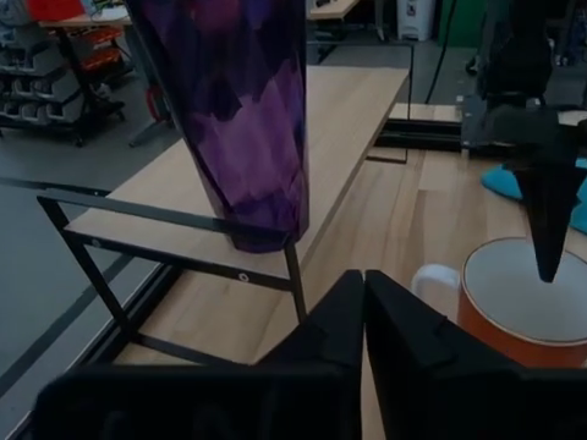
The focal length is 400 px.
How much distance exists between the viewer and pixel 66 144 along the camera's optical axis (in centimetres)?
298.7

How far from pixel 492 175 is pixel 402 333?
1.753 feet

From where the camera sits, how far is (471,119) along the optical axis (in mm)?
650

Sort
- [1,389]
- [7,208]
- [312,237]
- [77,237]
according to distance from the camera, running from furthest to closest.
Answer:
[7,208] > [1,389] > [77,237] > [312,237]

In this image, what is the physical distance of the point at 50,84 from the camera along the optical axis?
2806 millimetres

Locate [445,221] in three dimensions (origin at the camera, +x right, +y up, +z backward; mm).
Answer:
(194, -2, -487)

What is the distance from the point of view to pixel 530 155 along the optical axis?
8.12 inches

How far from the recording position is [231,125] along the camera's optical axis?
0.203 m

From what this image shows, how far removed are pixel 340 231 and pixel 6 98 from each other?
3344 millimetres

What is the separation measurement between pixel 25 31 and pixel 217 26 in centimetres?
309.1

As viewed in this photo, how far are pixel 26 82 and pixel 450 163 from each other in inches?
125.52

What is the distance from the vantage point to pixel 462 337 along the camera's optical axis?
6.5 centimetres

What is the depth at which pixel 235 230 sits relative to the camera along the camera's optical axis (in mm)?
240

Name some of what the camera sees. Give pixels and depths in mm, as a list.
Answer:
- shelf [343, 116]: 423 mm
- tumbler [239, 110]: 197 mm
- orange mug [536, 314]: 231 mm

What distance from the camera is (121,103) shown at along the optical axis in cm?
326.1

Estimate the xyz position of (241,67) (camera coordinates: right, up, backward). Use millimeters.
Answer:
(-23, 68, -182)

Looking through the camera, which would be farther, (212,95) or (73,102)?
(73,102)

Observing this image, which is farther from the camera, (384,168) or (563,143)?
(384,168)
